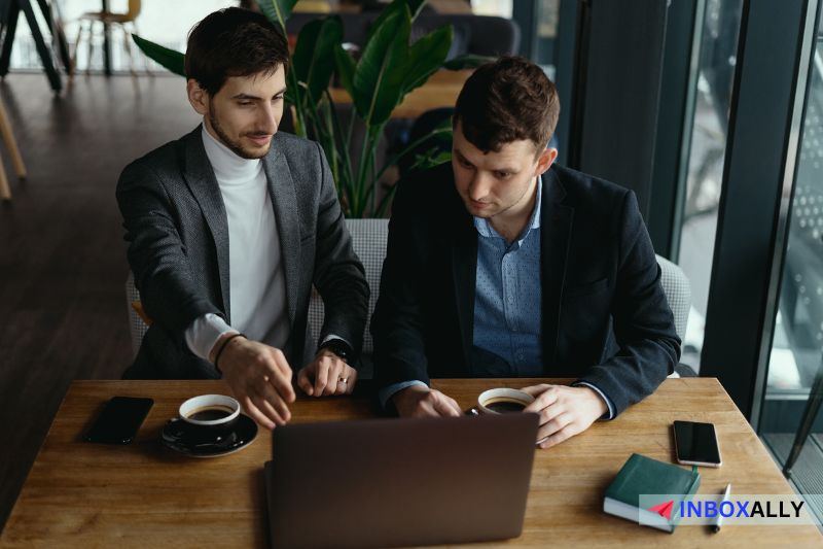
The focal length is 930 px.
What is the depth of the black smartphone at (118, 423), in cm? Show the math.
Edge pixels: (83, 440), (153, 399)
Actual size across the line of sight: about 13.3 cm
Size in the image = sqrt((153 - 83)^2 + (440 - 399)^2) = 81 px
Distance from the camera = focal length * actual size / size in the image = 930 * 13.3 / 81 = 152.7 cm
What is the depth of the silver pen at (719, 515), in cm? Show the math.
Edge pixels: (730, 483), (714, 532)
Actual size across the line of sight: about 7.1 cm
Size in the image = sqrt((730 - 714)^2 + (532 - 483)^2) = 52 px
Distance from the camera = focal length * actual size / size in the image = 930 * 7.1 / 52 = 127.0 cm
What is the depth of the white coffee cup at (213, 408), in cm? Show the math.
Edge pixels: (178, 409), (241, 409)
Actual size across the line of sight: about 10.2 cm
Size in the image = 241 - 178 = 63 px
Distance from the camera = focal length * actual size / size in the image = 930 * 10.2 / 63 = 150.6 cm
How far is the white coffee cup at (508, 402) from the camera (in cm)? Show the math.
Edge pixels: (477, 400), (533, 400)
Actual size across the line of sight: about 9.3 cm
Size in the image = 533 - 477 = 56 px
Distance from the camera = focal length * actual size / size in the image = 930 * 9.3 / 56 = 154.4 cm
